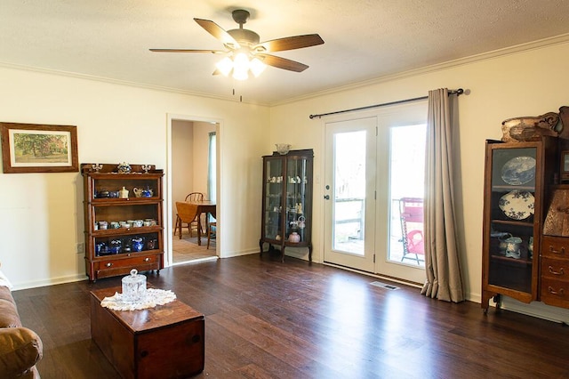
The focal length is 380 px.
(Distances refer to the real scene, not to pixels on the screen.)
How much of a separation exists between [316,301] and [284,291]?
441 mm

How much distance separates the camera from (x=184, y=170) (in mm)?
8344

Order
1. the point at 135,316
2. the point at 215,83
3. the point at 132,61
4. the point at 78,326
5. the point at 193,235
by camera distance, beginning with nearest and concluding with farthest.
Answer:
the point at 135,316, the point at 78,326, the point at 132,61, the point at 215,83, the point at 193,235

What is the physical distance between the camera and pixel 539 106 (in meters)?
3.28

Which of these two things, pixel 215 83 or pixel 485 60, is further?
pixel 215 83

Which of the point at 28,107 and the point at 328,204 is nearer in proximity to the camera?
the point at 28,107

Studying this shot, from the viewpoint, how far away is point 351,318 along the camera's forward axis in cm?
328

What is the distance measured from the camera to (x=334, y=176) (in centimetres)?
516

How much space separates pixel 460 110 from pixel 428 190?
0.86m

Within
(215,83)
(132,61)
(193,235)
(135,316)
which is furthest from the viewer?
(193,235)

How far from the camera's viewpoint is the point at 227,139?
18.6 ft

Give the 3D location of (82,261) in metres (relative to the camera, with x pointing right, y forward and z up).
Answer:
(-2.39, 4.45, -0.85)

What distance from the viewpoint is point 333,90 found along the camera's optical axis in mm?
5027

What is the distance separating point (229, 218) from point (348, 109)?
7.77 ft

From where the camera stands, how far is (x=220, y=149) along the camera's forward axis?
5.62m

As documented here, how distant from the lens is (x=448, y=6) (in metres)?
2.58

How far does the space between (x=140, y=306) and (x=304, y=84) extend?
134 inches

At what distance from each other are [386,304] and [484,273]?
920mm

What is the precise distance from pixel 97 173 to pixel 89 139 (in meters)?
0.53

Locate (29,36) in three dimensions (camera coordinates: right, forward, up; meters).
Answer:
(-2.13, 3.15, 1.29)

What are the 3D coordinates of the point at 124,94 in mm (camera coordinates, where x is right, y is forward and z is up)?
(-1994, 4703, 1183)

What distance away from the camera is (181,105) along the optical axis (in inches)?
204
